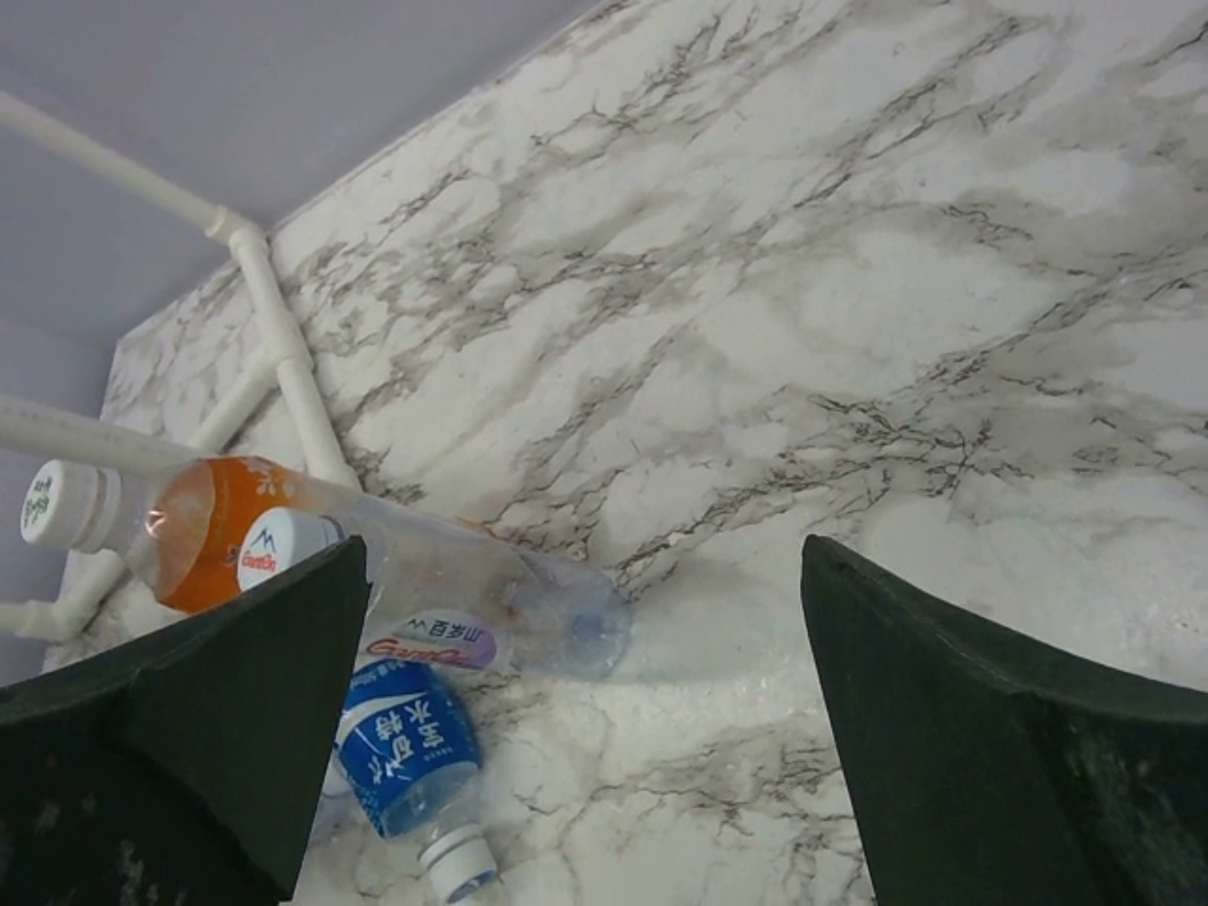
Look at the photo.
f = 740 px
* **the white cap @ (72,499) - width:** 0.03 metres
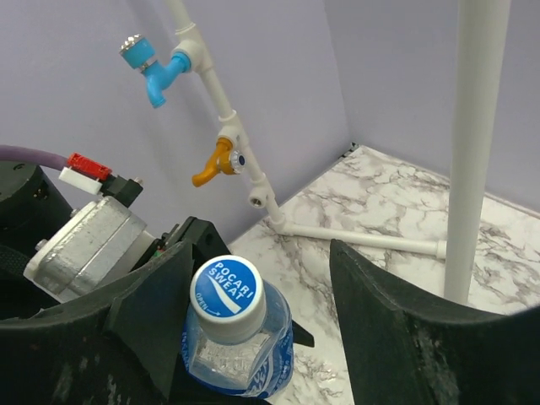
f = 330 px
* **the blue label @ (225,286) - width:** 0.02 metres
